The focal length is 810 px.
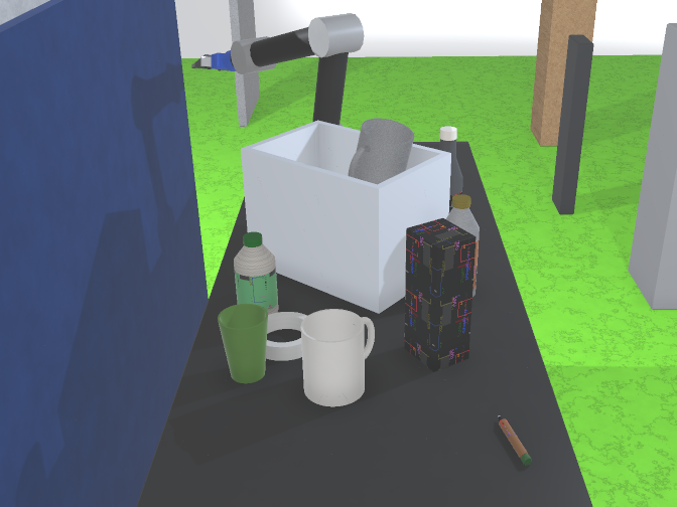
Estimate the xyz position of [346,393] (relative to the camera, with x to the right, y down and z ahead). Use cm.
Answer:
(1.0, 19.1, 109.7)

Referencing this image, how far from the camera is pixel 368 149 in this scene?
1304 mm

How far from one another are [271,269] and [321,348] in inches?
10.16

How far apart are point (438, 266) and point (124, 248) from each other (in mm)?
699

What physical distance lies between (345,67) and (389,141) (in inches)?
9.95

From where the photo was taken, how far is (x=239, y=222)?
5.410 feet

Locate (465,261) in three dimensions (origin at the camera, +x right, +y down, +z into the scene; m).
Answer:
(0.176, 0.010, 1.112)

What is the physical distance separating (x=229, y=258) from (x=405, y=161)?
1.295 ft

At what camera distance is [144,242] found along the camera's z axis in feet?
5.480

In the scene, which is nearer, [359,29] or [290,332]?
[290,332]

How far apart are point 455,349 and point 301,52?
73.8 cm

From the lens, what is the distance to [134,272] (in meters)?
1.598

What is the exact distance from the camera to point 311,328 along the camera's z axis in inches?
44.38

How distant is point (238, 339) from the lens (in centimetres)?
111.2

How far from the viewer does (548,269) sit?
2872 mm

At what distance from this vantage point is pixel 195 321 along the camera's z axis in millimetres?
2152

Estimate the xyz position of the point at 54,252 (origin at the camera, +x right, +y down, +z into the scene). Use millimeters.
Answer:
(-415, -1, 1199)

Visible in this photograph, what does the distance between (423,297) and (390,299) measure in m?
0.197

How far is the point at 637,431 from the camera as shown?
2.070 meters
